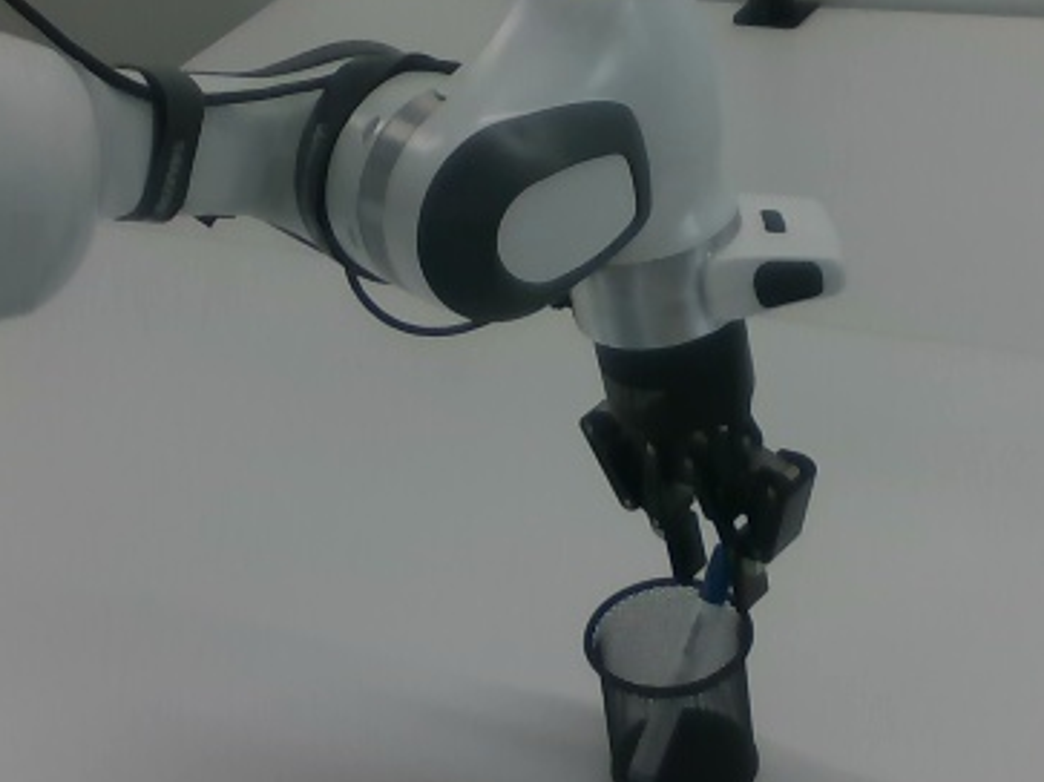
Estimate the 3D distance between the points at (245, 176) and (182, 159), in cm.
3.6
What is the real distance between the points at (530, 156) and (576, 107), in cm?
3.4
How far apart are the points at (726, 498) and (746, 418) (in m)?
0.058
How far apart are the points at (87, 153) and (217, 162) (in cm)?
15.5
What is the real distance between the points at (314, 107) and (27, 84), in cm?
20.2
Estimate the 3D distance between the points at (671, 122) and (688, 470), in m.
0.195
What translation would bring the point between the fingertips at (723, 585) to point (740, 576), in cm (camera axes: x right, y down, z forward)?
0.5, -0.9, -3.5
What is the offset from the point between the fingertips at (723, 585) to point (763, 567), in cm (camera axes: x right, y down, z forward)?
1.7, -1.3, -3.5
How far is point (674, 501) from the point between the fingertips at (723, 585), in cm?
5.3
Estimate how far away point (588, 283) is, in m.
0.798
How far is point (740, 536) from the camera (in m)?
0.882
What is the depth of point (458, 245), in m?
0.702
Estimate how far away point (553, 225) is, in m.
0.713
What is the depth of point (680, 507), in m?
0.927
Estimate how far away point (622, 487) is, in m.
0.928
